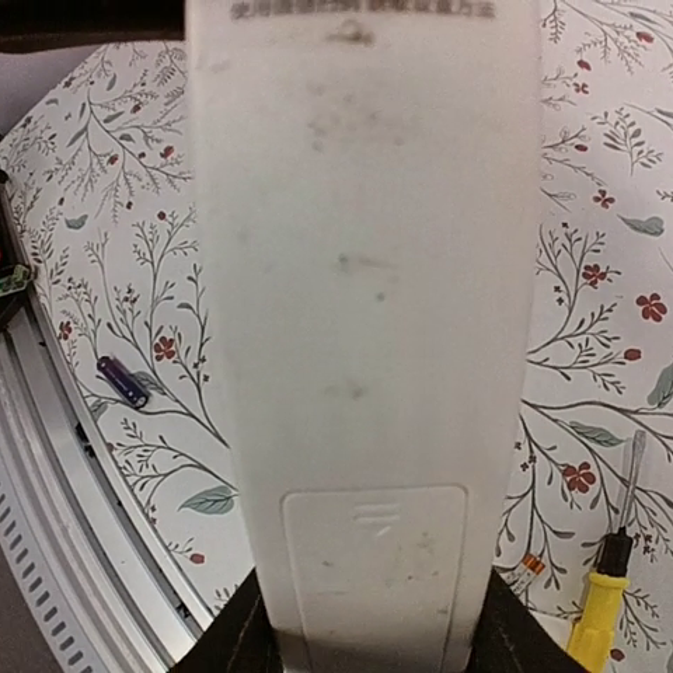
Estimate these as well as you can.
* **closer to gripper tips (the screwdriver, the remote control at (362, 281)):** the remote control
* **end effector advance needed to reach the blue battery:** 6 in
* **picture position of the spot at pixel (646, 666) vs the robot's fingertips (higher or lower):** lower
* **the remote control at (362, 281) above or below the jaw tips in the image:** above
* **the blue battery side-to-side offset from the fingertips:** left: 6 in
